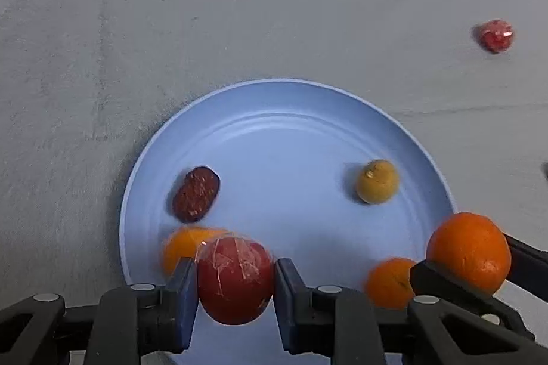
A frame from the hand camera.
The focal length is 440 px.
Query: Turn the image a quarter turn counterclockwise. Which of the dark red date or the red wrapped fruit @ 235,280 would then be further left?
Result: The dark red date
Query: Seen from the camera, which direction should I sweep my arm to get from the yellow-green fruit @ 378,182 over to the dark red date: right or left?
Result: Left
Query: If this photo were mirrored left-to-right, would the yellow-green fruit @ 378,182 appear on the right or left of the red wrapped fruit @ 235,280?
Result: Left
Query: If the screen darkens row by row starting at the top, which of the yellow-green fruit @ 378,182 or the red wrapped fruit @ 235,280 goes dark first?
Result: The yellow-green fruit
